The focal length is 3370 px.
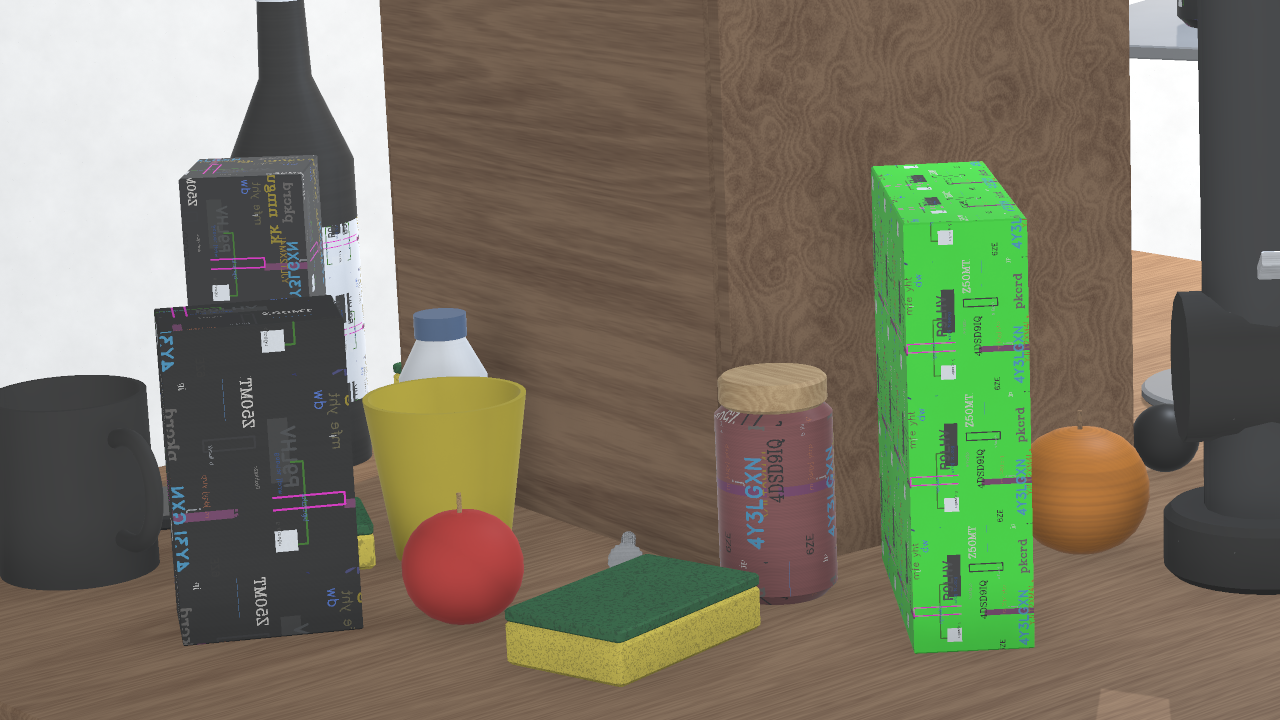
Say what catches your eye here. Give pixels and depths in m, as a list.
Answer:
- cup [445, 447]: 1.807 m
- box [954, 405]: 1.623 m

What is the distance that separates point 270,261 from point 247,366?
21.9 cm

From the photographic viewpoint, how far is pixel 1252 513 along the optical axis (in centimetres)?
173.0

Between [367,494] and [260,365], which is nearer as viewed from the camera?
[260,365]

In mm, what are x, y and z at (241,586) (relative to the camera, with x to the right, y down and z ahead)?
(-202, 115, 1713)

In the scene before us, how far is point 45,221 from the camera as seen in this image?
15.378 feet

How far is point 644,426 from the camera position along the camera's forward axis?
183.1 centimetres

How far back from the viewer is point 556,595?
1675 millimetres

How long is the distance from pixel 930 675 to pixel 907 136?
33.0 cm

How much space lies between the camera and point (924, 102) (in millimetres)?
1808

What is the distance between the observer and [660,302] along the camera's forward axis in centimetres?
179.9

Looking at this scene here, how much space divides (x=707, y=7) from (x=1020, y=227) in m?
0.22

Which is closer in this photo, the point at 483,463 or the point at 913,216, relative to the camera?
the point at 913,216

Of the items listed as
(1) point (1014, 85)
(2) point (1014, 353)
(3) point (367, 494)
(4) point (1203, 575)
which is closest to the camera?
(2) point (1014, 353)

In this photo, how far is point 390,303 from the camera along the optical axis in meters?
4.66

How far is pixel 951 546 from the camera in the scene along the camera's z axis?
64.50 inches

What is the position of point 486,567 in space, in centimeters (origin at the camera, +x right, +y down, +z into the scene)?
(-7.7, 10.5, 170.3)

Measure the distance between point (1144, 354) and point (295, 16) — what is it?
24.83 inches
